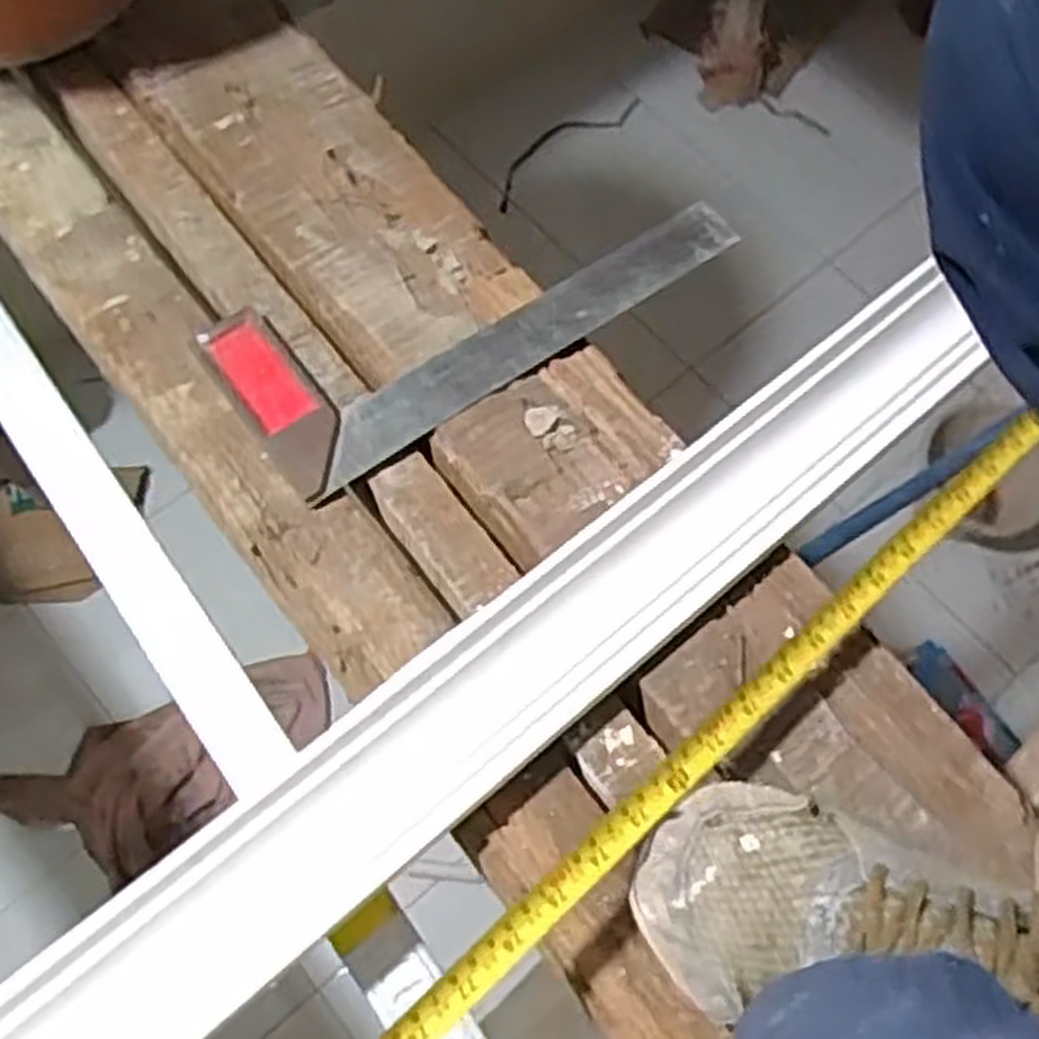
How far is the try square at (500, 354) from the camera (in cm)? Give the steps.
Opposite edges: (266, 450), (713, 210)
True size ≈ 28.9 cm
Size in pixels = √((713 − 266)² + (450 − 210)²) = 507 px
Focal length ≈ 1040 px
Distance from the camera = focal length × true size / size in pixels = 1040 × 28.9 / 507 = 59.3 cm
